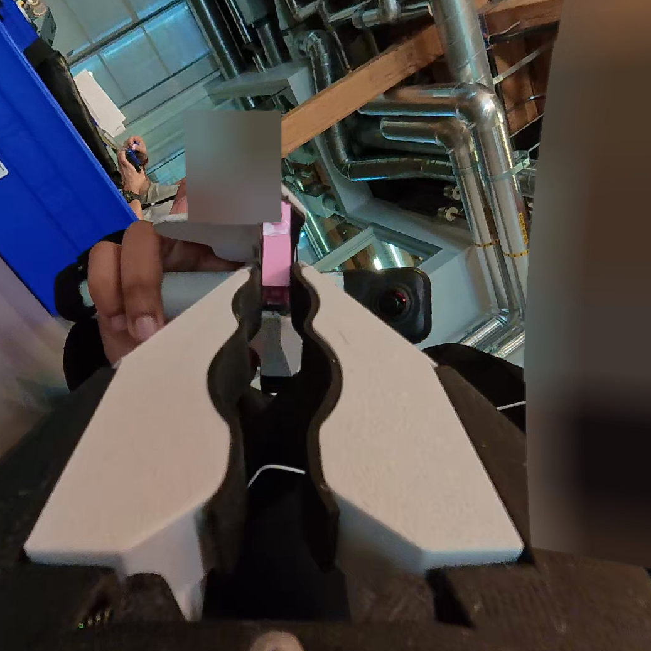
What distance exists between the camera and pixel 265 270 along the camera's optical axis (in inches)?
5.38

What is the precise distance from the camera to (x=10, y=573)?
0.193ft

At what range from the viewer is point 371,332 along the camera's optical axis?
4.17 inches

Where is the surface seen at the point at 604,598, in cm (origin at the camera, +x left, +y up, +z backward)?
(-3.2, -3.2, -6.3)

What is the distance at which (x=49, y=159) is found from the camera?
36.1 cm

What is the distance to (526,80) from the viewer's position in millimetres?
3377

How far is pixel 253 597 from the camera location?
0.303 meters

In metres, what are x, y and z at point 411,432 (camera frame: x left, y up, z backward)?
(-0.013, -0.017, -0.083)

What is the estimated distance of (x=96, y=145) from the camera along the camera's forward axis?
59.02 inches

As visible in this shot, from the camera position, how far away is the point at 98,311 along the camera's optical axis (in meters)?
0.242

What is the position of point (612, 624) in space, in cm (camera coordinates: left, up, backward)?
(-3.2, -3.4, -6.1)

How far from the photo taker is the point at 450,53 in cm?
278.4
